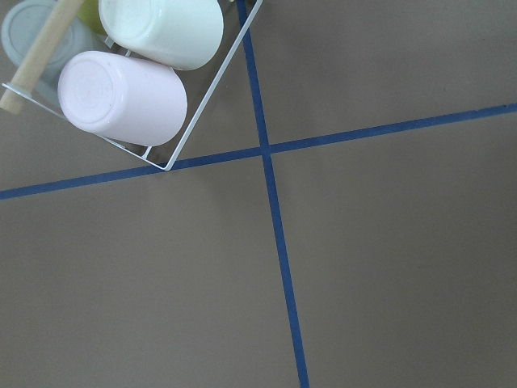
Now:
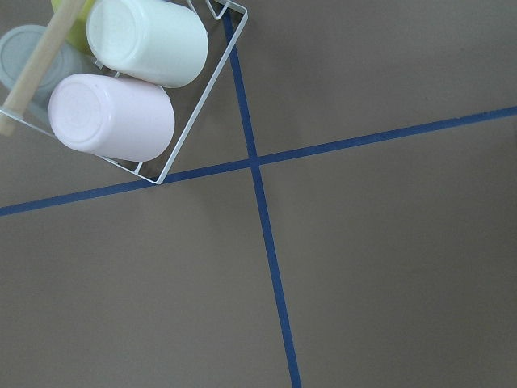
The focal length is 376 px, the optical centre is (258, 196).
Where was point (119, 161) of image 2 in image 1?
[127, 145]
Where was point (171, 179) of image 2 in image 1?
[180, 165]
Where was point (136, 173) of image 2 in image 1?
[144, 158]
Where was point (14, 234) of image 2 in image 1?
[18, 217]
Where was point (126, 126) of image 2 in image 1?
[138, 107]
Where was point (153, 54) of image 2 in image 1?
[168, 33]
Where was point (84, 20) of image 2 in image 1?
out of view
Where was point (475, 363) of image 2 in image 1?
[485, 360]
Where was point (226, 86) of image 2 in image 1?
[239, 70]
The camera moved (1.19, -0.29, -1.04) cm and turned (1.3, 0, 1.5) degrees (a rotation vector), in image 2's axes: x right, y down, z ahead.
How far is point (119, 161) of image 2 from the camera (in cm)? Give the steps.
Same point in image 1: (127, 145)
Lens distortion: small
Corrected for the turn = (127, 145) rotated by (-1.3, 0, -1.5) degrees = (126, 157)
Disparity in x = 126 - 119 = 7 px, too small to triangulate
Depth ~ 44.0 cm
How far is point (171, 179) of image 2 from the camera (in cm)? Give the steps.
Same point in image 1: (180, 165)
Lens distortion: small
Corrected for the turn = (180, 165) rotated by (-1.3, 0, -1.5) degrees = (179, 176)
Disparity in x = 179 - 171 = 8 px, too small to triangulate
Depth ~ 43.7 cm
